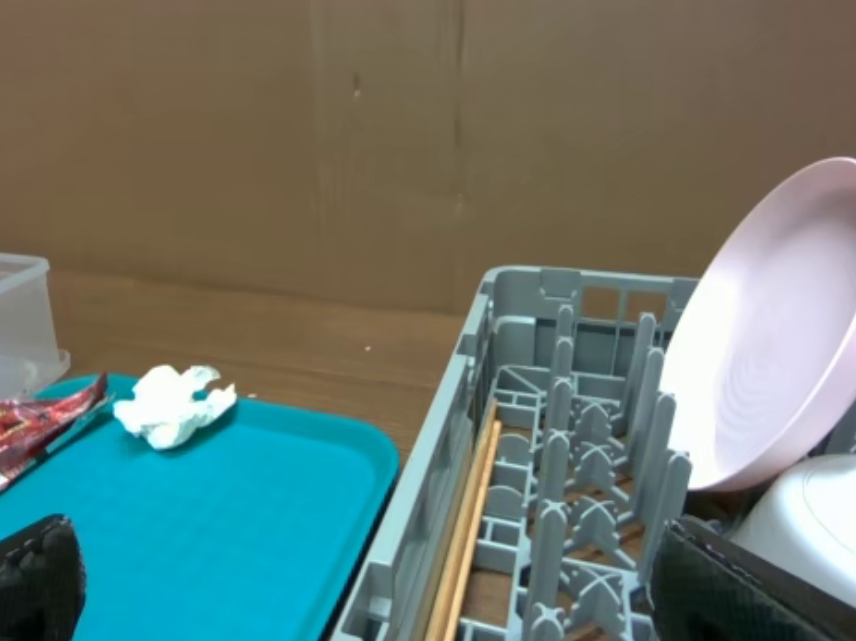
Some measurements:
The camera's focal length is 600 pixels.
gripper advance needed to reach the white tissue at (x=161, y=416) (mm): 283
sideways move to the white tissue at (x=161, y=416) (mm): left: 143
